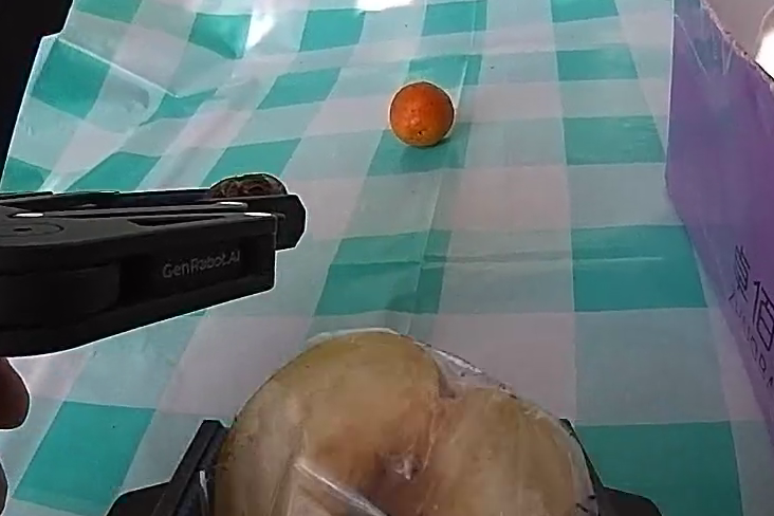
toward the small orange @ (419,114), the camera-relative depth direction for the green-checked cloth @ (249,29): closer
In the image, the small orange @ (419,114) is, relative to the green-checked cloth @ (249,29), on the right.
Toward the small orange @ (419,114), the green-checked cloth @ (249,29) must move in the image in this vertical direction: down.
